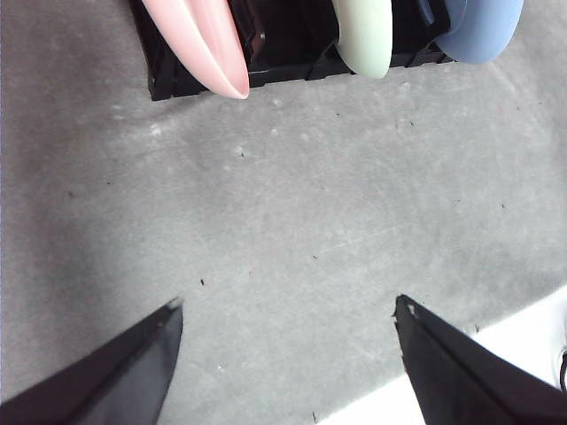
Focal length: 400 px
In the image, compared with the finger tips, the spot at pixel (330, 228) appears higher.
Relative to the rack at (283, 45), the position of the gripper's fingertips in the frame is lower.
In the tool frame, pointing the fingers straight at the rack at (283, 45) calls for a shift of 7mm to the left and 87mm up.
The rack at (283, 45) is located 342mm from the end effector's fingertips.
